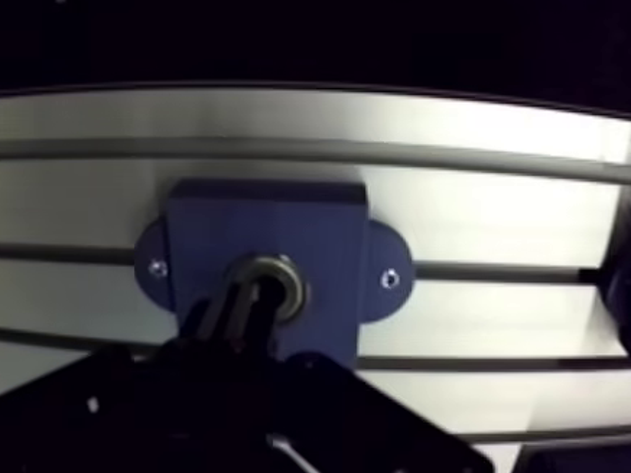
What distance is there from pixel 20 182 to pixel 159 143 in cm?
7.0

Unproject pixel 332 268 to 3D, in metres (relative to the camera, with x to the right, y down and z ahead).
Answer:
(0.007, 0.012, 0.209)

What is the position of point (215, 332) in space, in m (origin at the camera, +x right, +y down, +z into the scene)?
(-0.026, 0.025, 0.143)

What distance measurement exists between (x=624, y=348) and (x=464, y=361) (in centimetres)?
8.2

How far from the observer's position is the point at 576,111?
204 millimetres

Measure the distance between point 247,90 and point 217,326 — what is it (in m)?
0.100

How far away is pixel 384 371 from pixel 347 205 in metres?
0.096

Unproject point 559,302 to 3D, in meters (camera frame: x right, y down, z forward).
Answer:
(0.113, 0.030, 0.238)

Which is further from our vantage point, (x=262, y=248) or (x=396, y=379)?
(x=396, y=379)

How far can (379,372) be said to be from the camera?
0.843 ft

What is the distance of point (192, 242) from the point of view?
0.678 feet

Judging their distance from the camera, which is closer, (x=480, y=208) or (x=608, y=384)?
(x=480, y=208)

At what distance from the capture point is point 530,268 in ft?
0.785

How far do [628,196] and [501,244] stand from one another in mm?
63

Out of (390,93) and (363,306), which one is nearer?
(390,93)

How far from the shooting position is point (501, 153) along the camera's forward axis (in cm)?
21.9

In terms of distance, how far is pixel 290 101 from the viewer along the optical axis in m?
0.208

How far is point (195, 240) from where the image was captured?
0.206 meters

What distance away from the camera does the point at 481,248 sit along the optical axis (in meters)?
0.229

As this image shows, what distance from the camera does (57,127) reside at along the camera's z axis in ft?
0.704
